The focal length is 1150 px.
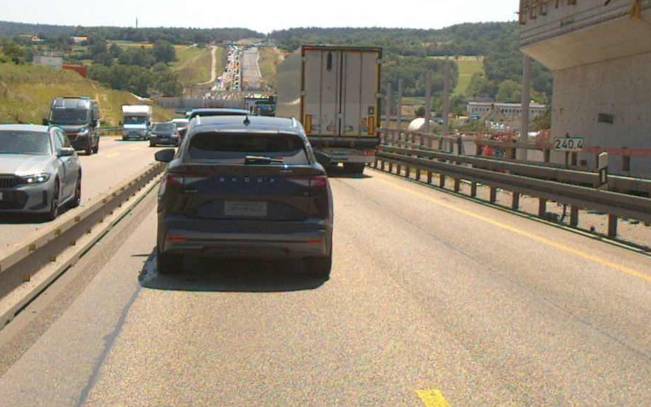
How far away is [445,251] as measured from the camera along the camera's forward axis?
15054mm

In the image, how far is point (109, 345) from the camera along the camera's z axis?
8.12 meters

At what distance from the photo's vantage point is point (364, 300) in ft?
35.0

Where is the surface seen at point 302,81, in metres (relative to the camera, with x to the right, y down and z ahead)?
(-0.73, -3.71, 36.62)

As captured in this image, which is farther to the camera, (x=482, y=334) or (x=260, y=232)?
(x=260, y=232)

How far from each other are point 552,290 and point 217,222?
339cm

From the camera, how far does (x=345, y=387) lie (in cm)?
701

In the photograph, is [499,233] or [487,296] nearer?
[487,296]

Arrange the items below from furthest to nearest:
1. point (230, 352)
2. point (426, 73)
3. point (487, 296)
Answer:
point (426, 73) > point (487, 296) > point (230, 352)

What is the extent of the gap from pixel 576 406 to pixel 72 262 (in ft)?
22.3

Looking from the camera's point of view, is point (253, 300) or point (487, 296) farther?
point (487, 296)

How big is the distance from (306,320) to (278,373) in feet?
6.64

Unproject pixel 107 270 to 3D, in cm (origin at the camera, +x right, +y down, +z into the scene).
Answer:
(-230, 68, 1216)

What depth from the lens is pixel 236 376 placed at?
284 inches

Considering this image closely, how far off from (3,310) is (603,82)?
24.5 m

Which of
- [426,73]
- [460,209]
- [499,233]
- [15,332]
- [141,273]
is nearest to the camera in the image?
[15,332]

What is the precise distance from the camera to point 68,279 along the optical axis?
1146 cm

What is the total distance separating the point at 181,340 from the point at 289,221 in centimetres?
289

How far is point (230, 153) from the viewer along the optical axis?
11.1 metres

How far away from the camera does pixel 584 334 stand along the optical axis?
916 centimetres

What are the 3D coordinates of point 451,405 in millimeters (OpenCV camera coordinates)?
(703, 1074, 6618)

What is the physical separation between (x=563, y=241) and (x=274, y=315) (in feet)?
26.2

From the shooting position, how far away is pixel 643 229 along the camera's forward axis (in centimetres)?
1945
